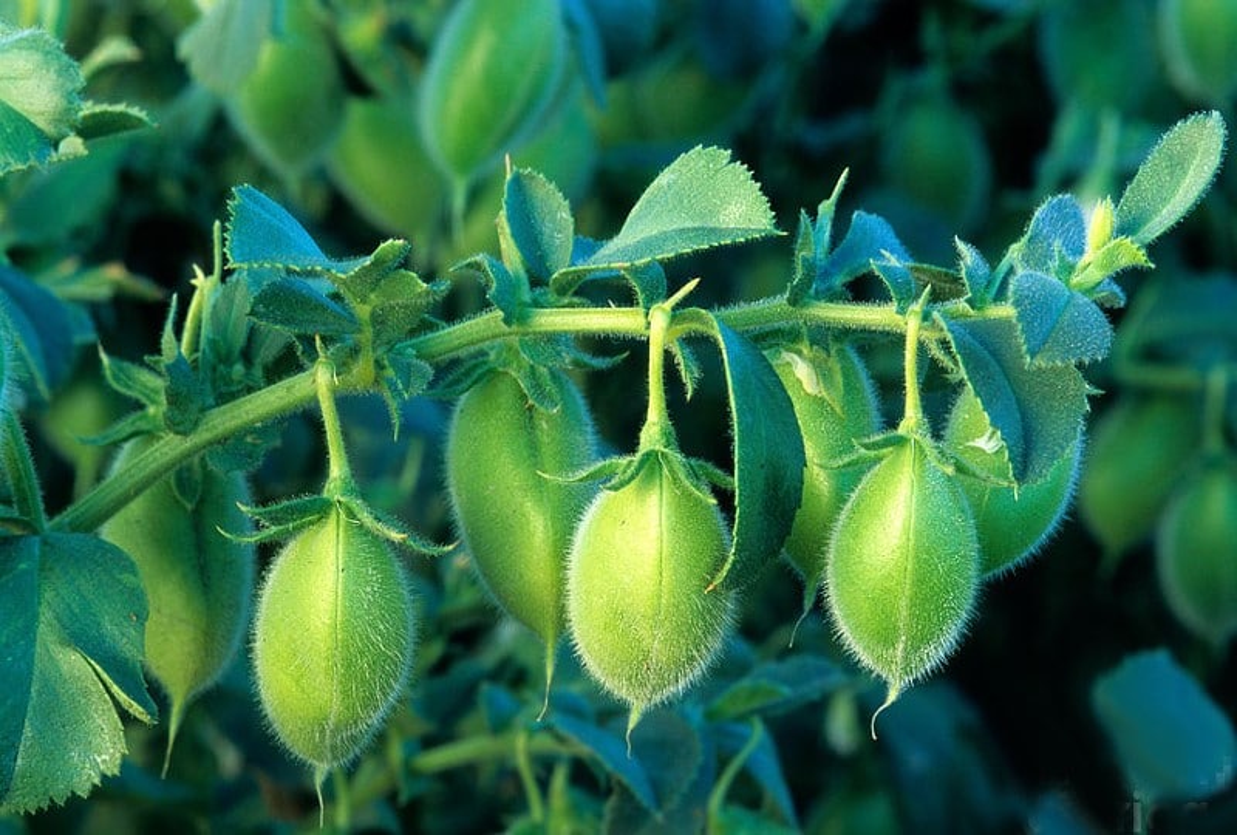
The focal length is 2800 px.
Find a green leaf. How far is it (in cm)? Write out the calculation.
Pixel: (758, 456)
Edges: (752, 342), (755, 577)
Span in pixels = sqrt((755 - 752)**2 + (577 - 342)**2) = 235 px
Physical span ~ 1.8 cm
Distance = focal length * physical span / span in pixels = 2800 * 1.8 / 235 = 21.4 cm
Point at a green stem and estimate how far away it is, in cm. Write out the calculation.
Pixel: (913, 368)
Edges: (909, 433), (925, 289)
Span in pixels = sqrt((925 - 909)**2 + (433 - 289)**2) = 145 px
Physical span ~ 1.2 cm
Distance = focal length * physical span / span in pixels = 2800 * 1.2 / 145 = 23.2 cm
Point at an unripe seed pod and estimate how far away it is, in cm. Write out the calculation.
Pixel: (189, 579)
Edges: (149, 436), (170, 749)
Span in pixels = sqrt((170 - 149)**2 + (749 - 436)**2) = 314 px
Physical span ~ 2.8 cm
Distance = focal length * physical span / span in pixels = 2800 * 2.8 / 314 = 25.0 cm
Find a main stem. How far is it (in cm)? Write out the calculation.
Pixel: (444, 353)
Edges: (50, 523), (1001, 306)
Span in pixels = sqrt((1001 - 50)**2 + (523 - 306)**2) = 975 px
Physical span ~ 8.0 cm
Distance = focal length * physical span / span in pixels = 2800 * 8.0 / 975 = 23.0 cm
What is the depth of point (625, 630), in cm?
22.8
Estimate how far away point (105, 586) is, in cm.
23.2
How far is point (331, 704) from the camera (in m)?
0.230
